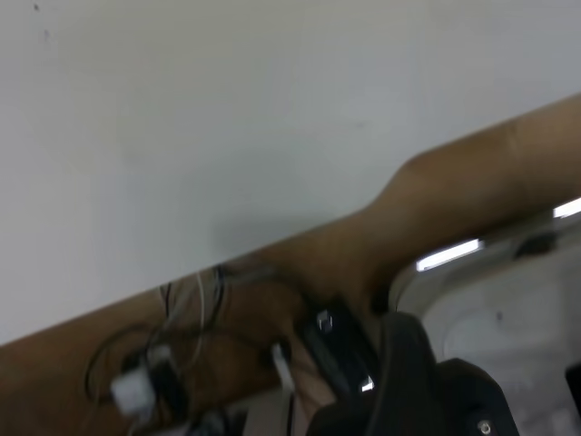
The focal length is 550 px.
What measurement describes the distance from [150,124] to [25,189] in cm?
11.5

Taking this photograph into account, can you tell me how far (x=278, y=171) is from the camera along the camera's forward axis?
17.66 inches

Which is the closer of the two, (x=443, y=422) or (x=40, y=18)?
(x=443, y=422)

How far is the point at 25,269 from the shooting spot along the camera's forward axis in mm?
461

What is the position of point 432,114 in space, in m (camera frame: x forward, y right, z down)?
(0.441, 0.107, -0.087)

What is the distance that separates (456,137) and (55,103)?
0.32m

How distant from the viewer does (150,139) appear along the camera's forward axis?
45.1 centimetres

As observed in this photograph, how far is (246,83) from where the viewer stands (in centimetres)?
44.5

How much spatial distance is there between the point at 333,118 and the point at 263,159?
0.213 ft

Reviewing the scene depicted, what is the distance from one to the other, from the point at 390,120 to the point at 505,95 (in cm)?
9.0

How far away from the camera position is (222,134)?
44.8cm

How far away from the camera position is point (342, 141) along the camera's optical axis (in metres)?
0.45

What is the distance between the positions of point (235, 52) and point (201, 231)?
0.478 feet

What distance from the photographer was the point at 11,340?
46.6 cm

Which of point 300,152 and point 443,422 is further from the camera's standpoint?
point 300,152

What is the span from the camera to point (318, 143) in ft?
1.46

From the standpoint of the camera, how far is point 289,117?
446 mm

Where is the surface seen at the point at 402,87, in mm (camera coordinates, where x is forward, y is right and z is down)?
(441, 83, -108)

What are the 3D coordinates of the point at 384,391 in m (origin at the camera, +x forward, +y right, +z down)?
(0.091, 0.014, 0.027)

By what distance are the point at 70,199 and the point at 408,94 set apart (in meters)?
0.28
